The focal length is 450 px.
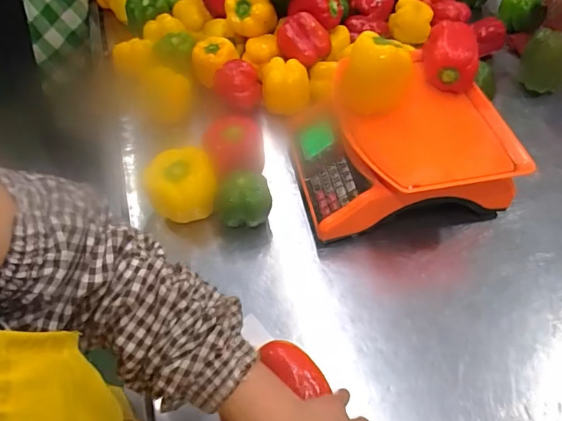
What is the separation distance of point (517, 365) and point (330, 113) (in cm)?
42.9

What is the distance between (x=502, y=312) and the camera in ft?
1.870

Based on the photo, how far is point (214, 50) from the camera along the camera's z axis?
85.5cm

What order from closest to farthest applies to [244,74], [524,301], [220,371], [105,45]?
[220,371], [524,301], [244,74], [105,45]

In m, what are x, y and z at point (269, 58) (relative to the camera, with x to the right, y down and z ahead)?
(-0.020, -0.281, 0.863)

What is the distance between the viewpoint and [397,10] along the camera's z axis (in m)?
0.972

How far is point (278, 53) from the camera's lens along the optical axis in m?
0.855

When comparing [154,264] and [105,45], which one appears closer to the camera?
[154,264]

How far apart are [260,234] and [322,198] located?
10.5 centimetres

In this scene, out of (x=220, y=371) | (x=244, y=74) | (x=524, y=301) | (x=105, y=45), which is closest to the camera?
(x=220, y=371)

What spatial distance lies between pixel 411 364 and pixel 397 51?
39.9cm

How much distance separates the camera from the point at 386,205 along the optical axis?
1.974 feet

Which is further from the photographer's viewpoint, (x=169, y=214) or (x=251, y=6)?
(x=251, y=6)

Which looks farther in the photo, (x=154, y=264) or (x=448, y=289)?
(x=448, y=289)

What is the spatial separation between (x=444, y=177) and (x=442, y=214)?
12.7 centimetres

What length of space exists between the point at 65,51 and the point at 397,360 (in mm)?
1010

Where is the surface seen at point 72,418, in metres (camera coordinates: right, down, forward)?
(-0.101, 0.101, 0.218)

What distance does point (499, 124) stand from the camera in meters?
0.631

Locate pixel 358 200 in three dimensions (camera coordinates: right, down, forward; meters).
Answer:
(0.104, -0.012, 0.597)

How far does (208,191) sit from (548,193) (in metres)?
0.544

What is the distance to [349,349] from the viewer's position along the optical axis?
539 mm

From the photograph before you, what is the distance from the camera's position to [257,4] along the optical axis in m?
0.866

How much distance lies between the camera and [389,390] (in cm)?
51.0
